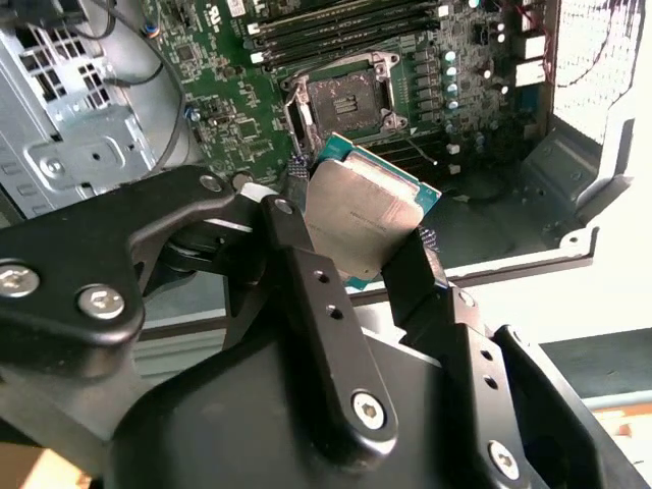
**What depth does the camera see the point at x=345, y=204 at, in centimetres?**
14 cm

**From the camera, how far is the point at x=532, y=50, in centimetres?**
31 cm

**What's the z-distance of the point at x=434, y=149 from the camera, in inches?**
15 in

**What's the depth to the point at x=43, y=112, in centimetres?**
28 cm

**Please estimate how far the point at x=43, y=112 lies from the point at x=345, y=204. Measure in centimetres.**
26 cm

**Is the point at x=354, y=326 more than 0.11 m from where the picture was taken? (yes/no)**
No

